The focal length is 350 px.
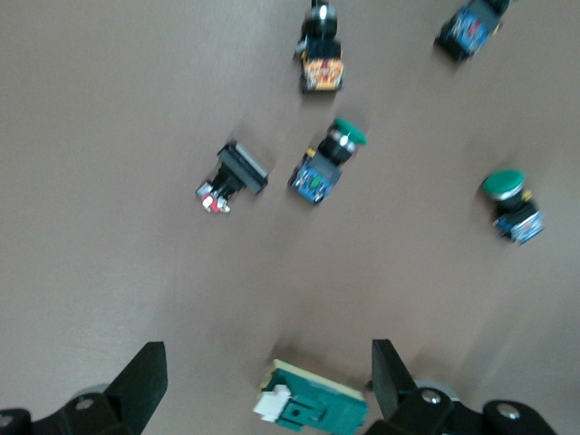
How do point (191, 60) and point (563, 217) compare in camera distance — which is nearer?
point (191, 60)

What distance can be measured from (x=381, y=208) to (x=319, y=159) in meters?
0.098

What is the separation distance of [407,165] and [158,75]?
0.255 metres

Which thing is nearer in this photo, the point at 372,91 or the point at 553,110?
the point at 372,91

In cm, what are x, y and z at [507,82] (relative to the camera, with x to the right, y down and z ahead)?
(22.4, -14.3, 36.2)

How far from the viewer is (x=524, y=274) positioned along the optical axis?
1.386 ft

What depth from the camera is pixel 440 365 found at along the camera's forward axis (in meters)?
0.433

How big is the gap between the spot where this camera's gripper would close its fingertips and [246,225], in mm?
198

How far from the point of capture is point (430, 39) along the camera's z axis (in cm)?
33.9

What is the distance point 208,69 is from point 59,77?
0.410ft

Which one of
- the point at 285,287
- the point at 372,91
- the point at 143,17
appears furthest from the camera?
the point at 285,287

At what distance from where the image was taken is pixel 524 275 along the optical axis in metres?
0.423

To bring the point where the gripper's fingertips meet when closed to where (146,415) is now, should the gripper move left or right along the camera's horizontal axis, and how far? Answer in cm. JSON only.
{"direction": "left", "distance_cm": 4.4}

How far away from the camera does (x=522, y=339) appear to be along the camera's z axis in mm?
446

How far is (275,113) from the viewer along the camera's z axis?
33.0cm

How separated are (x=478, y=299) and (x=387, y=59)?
296 mm

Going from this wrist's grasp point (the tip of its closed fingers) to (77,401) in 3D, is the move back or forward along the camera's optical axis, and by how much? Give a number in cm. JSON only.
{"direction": "back", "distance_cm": 6.1}

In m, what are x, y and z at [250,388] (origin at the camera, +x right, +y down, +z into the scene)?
(-0.047, 0.192, 0.394)

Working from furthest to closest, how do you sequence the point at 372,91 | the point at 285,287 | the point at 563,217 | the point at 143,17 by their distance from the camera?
the point at 563,217, the point at 285,287, the point at 372,91, the point at 143,17

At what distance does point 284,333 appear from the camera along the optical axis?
386 millimetres

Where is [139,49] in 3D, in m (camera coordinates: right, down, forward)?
(-0.132, -0.146, 0.300)

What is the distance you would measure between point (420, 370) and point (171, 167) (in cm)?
37.3

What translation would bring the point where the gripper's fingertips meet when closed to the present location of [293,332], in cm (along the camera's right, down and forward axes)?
(1.2, 6.5, 22.3)

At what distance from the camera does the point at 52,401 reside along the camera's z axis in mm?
359

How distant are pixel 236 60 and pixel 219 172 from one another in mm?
102

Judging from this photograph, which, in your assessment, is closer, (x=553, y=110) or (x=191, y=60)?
(x=191, y=60)

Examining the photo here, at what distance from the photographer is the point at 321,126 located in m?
0.341
